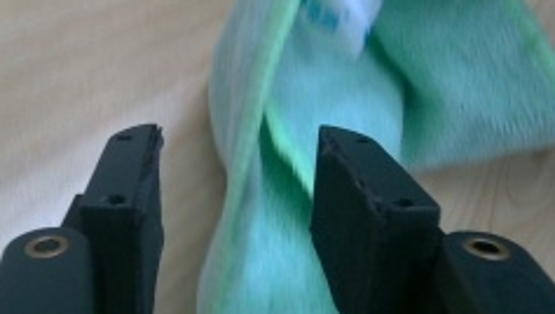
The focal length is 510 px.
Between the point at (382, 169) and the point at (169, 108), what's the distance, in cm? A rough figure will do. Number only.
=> 11
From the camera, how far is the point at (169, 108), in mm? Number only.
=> 184
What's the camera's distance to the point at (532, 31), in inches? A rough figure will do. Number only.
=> 8
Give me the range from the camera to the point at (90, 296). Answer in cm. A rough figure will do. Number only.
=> 6
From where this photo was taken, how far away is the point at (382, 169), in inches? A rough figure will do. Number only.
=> 4
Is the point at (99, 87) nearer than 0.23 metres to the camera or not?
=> Yes
